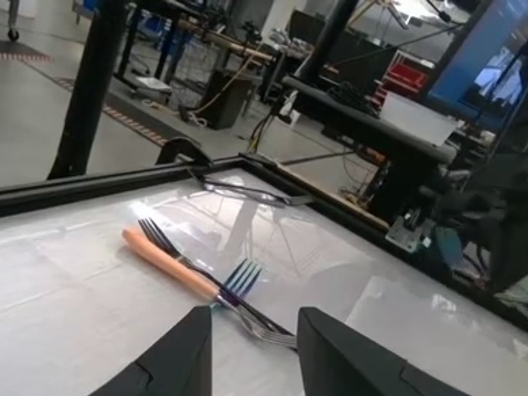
Tell me how much farther the gripper must advance to line up with the orange-handled fork @ 173,262.
A. 15.4 cm
B. 28.6 cm
C. 8.3 cm
B. 28.6 cm

does the tool need to go right to center on the orange-handled fork @ 173,262
A. No
B. Yes
A. No

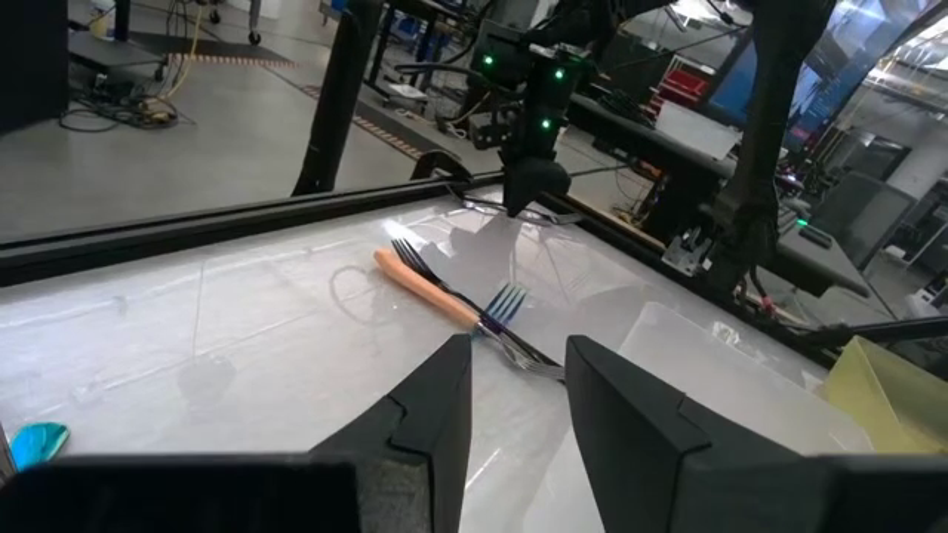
Tell me how much farther the gripper must advance to line up with the iridescent fork @ 505,305.
A. 30.2 cm
B. 53.0 cm
C. 17.2 cm
A. 30.2 cm

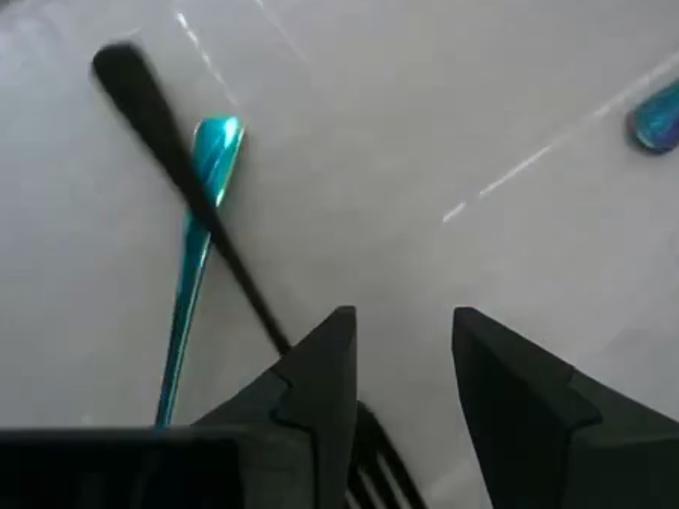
Tell me how much farther the gripper must advance to line up with the black fork @ 186,192.
A. 3.7 cm
B. 7.3 cm
B. 7.3 cm

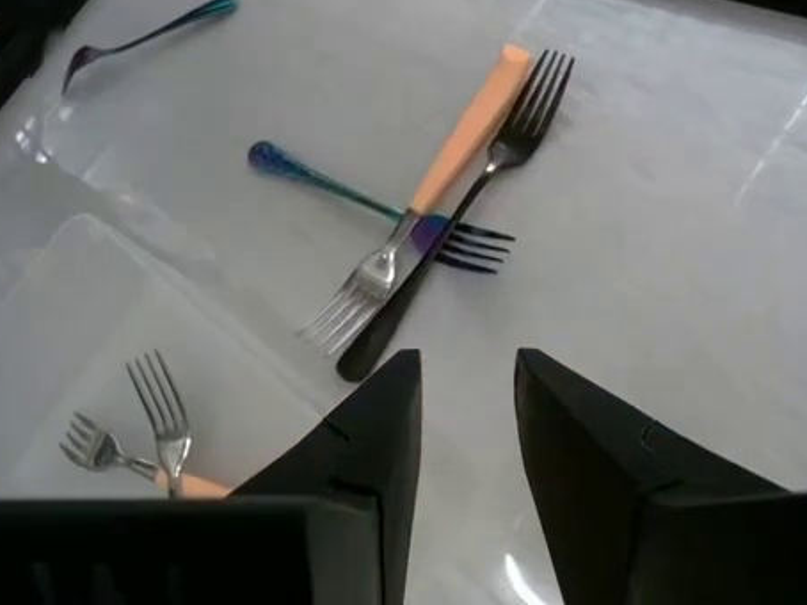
Tell me how much farther the gripper must advance to line up with the orange-handled fork @ 455,152.
A. 14.4 cm
B. 23.0 cm
B. 23.0 cm

